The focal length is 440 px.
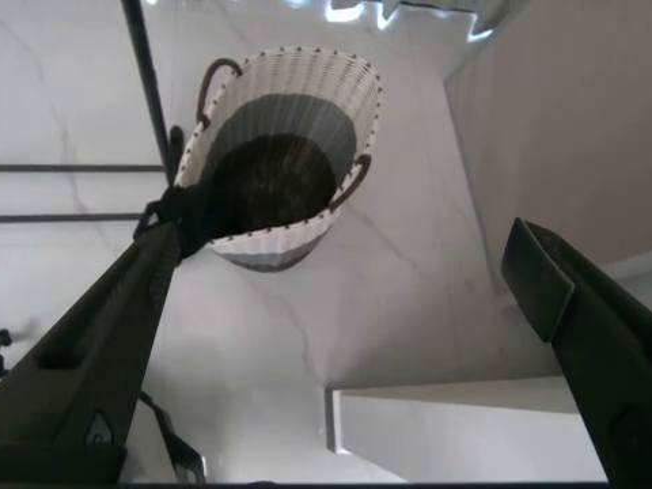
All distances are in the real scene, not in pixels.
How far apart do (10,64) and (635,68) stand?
1.592 m

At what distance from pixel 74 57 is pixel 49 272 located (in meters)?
0.648

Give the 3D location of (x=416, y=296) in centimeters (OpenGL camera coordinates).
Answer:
(26.4, -15.4, -130.1)

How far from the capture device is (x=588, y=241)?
107.4 cm

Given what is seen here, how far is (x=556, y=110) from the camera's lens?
1152 mm

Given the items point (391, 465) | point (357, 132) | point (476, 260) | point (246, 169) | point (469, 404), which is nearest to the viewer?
point (469, 404)

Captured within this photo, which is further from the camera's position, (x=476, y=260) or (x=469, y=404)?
(x=476, y=260)

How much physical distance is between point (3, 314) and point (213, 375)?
52.6 centimetres

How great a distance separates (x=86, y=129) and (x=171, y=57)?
1.137 ft

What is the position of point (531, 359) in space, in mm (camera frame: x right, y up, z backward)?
(620, -346, -1339)

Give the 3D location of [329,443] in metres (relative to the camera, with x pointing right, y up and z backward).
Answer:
(0.008, -0.500, -1.100)

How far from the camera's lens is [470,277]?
1364mm

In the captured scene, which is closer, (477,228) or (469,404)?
(469,404)

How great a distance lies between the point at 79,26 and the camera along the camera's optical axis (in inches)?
50.55

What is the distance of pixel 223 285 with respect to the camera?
3.838 feet

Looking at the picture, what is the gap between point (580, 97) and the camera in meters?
1.087

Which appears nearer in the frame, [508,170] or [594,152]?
[594,152]

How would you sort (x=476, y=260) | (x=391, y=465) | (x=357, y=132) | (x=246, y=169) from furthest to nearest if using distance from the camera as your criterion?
(x=476, y=260)
(x=246, y=169)
(x=357, y=132)
(x=391, y=465)

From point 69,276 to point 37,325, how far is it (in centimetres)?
13.7

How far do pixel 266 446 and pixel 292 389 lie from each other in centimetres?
15.0

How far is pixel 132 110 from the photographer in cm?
125.0

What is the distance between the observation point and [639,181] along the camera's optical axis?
0.965m

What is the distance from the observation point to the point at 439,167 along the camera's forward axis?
57.33 inches
